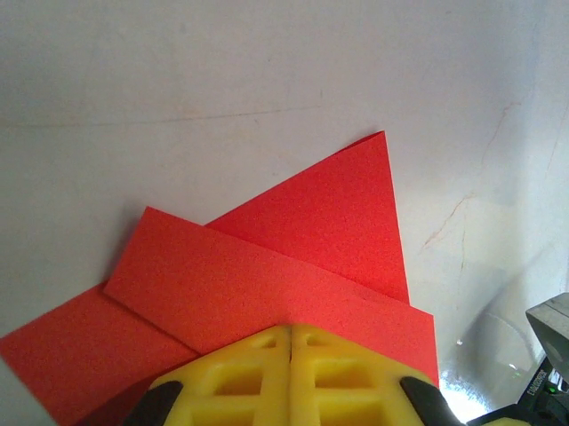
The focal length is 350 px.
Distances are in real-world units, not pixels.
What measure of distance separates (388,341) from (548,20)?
0.186 m

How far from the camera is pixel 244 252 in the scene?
0.079 m

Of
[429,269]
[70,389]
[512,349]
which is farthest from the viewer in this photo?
[512,349]

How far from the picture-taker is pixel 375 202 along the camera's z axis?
106 mm

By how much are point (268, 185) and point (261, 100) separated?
0.019 meters

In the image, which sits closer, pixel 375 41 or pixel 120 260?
pixel 120 260

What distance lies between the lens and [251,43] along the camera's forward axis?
70 mm

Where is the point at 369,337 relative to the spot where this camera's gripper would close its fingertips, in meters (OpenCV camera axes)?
(0.024, 0.003, 0.012)

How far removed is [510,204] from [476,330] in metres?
0.075

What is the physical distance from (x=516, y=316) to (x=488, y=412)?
76 mm

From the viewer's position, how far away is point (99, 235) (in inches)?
2.32

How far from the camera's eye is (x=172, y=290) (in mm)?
69

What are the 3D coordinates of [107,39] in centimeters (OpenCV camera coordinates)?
(-2.8, -2.7, 5.4)

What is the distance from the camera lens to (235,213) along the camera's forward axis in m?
0.076

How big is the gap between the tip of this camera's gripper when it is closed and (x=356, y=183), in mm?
47

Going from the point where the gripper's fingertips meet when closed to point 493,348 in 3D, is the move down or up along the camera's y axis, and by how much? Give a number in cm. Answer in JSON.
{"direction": "down", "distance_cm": 5.7}

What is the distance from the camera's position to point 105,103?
0.056 m

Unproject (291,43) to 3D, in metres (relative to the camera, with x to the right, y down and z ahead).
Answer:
(0.001, -0.037, 0.077)

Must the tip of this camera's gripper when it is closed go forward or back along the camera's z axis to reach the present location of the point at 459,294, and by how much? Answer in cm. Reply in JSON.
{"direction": "forward", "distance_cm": 7.8}

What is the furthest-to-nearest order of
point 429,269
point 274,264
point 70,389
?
point 429,269 → point 274,264 → point 70,389

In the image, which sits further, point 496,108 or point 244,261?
point 496,108

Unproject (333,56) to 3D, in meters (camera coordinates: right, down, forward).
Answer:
(0.012, -0.039, 0.086)

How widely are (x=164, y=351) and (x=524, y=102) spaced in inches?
7.94

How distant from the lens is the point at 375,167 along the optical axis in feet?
0.337

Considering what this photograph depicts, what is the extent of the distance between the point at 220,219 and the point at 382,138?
2.23 inches

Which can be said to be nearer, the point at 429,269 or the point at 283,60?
the point at 283,60

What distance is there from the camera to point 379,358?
7.1 cm
